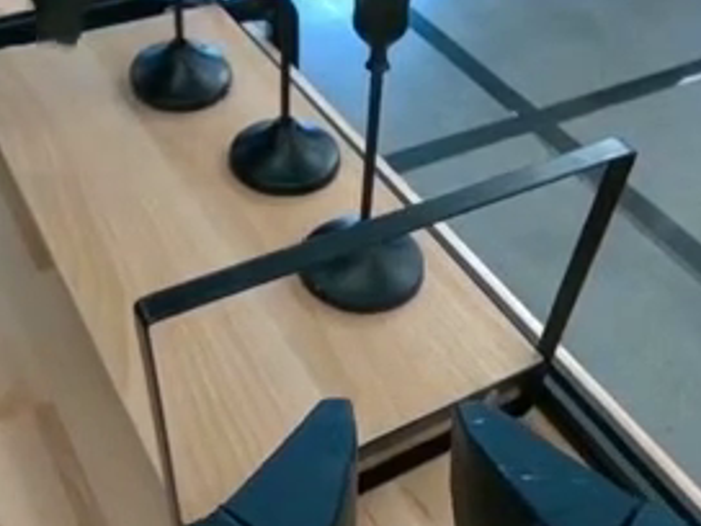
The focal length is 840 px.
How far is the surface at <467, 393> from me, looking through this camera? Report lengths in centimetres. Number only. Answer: 40.4
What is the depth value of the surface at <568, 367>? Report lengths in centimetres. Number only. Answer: 45.1
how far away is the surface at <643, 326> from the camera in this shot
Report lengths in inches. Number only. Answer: 62.3
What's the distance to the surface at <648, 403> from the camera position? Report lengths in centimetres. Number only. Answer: 145.3
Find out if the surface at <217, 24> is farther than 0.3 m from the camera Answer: Yes.
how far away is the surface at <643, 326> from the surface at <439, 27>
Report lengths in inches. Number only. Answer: 44.4
